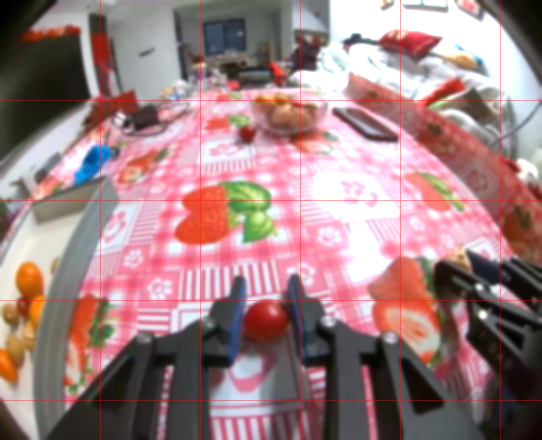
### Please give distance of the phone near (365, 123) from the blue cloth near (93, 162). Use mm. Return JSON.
{"result_mm": 501}

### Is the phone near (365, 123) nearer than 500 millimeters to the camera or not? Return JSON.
{"result": true}

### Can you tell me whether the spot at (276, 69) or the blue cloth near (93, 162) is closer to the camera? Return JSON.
{"result": "blue cloth near (93, 162)"}

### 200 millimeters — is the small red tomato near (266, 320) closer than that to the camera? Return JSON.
{"result": true}

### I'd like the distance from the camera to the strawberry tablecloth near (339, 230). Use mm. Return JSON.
{"result_mm": 156}

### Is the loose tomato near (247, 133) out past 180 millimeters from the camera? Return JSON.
{"result": true}

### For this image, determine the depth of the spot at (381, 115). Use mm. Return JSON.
{"result_mm": 380}

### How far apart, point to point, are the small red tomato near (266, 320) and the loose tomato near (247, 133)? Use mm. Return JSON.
{"result_mm": 244}

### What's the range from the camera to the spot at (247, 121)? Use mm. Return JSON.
{"result_mm": 331}

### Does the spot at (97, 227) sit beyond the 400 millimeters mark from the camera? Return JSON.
{"result": false}

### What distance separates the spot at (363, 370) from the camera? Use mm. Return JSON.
{"result_mm": 88}

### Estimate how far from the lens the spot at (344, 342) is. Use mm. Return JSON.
{"result_mm": 64}

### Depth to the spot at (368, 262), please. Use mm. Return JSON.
{"result_mm": 135}

